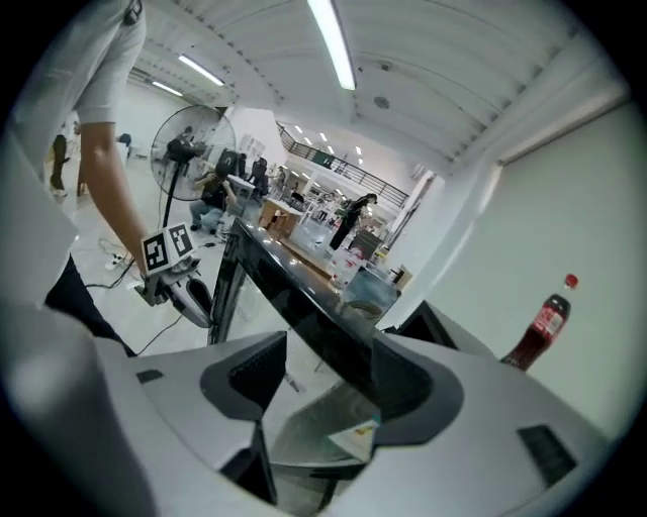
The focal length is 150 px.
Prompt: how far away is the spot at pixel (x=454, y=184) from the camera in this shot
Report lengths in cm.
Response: Judging by eye, the spot at pixel (x=454, y=184) is 162 cm from the camera.

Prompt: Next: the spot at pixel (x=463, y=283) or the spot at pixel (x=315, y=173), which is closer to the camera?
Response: Of the spot at pixel (x=315, y=173) and the spot at pixel (x=463, y=283), the one nearer the lens is the spot at pixel (x=463, y=283).

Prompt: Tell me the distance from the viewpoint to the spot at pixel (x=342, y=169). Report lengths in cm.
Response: The camera sees the spot at pixel (x=342, y=169) at a depth of 628 cm.

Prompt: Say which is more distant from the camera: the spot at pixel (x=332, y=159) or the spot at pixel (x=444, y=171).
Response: In terms of distance to the camera, between the spot at pixel (x=332, y=159) and the spot at pixel (x=444, y=171) the larger belongs to the spot at pixel (x=332, y=159).

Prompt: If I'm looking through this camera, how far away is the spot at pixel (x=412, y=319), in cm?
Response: Looking through the camera, the spot at pixel (x=412, y=319) is about 40 cm away.

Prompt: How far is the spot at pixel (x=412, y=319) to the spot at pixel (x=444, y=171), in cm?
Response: As the crow flies, the spot at pixel (x=412, y=319) to the spot at pixel (x=444, y=171) is 285 cm.

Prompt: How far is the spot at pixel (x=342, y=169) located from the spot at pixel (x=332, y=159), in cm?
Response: distance from the spot at pixel (x=342, y=169) to the spot at pixel (x=332, y=159) is roughly 66 cm

